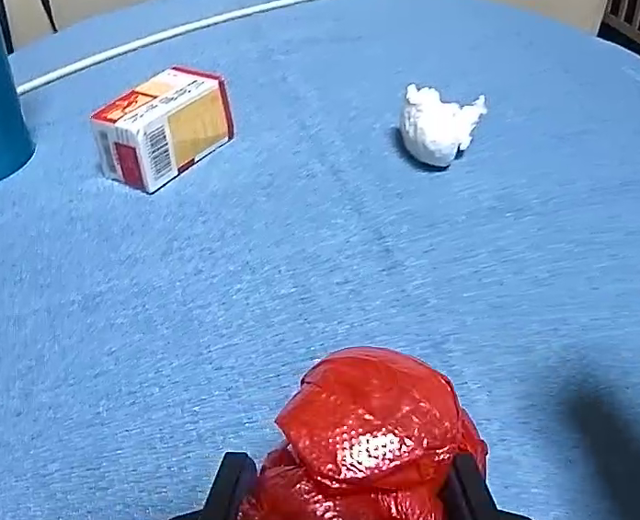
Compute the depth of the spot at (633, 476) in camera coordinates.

199 mm or so.

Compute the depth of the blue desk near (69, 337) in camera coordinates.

257 mm or so.

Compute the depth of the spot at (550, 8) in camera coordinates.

818 mm or so.

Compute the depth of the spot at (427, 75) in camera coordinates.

476 mm or so.

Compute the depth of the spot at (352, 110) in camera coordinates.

419 mm or so.

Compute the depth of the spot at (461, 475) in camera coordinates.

99 mm or so.

